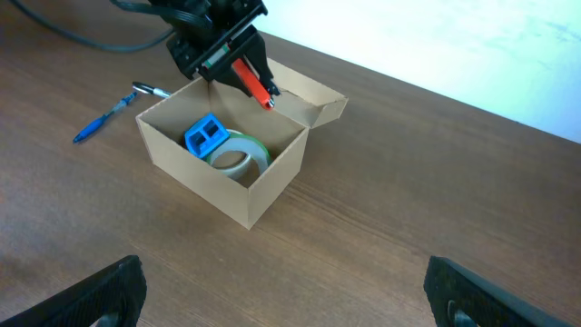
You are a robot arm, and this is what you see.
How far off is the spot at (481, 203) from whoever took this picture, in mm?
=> The camera is 490 mm from the spot at (481, 203).
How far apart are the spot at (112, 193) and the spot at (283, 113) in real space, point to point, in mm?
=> I get 277 mm.
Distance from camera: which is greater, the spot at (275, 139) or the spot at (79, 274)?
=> The farther one is the spot at (275, 139).
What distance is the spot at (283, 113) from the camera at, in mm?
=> I'd say 436 mm.
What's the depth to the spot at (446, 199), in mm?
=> Depth: 486 mm.
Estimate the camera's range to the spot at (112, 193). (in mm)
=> 428 mm.
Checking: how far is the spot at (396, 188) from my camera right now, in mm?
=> It's about 489 mm away.
